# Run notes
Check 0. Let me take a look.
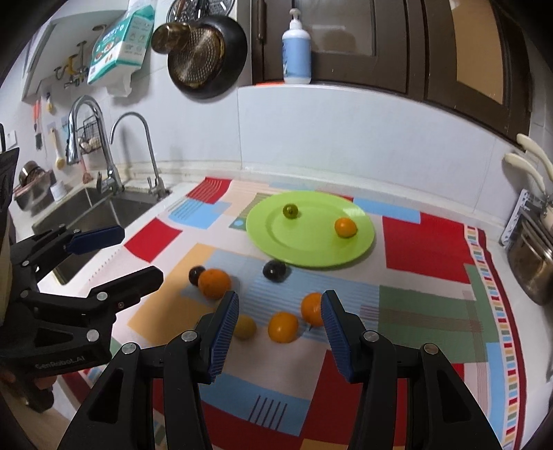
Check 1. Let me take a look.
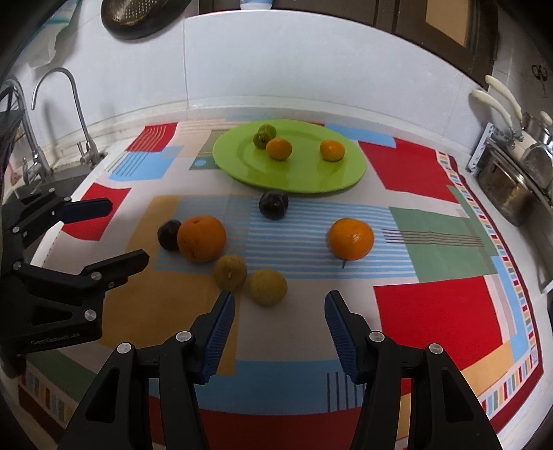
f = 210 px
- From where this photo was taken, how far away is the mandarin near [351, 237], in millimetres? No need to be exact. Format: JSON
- {"value_mm": 167}
